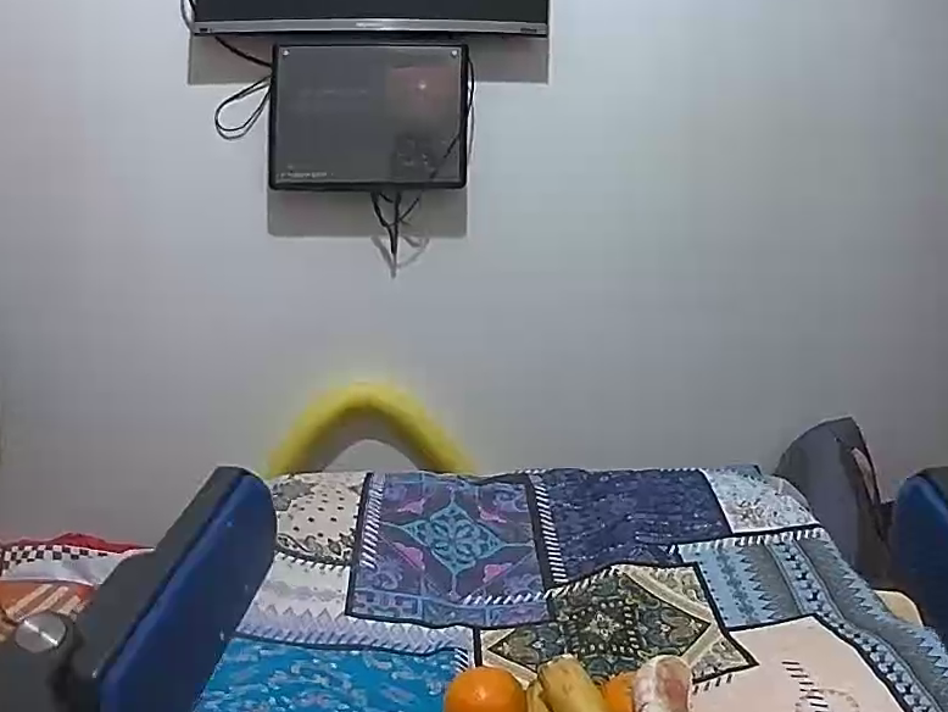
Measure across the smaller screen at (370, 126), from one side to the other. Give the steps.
True span ~ 29.7 cm
Edge pixels: (369, 42), (371, 194)
Span in the image = sqrt((371 - 369)**2 + (194 - 42)**2) = 152 px
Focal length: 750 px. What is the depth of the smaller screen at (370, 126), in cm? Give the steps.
Depth = focal length * true span / span in the image = 750 * 29.7 / 152 = 146.5 cm
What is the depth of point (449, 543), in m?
0.758
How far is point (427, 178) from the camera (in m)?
1.433
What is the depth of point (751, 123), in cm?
168.8
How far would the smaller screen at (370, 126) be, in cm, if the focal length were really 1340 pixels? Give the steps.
Depth = focal length * true span / span in the image = 1340 * 29.7 / 152 = 261.8 cm
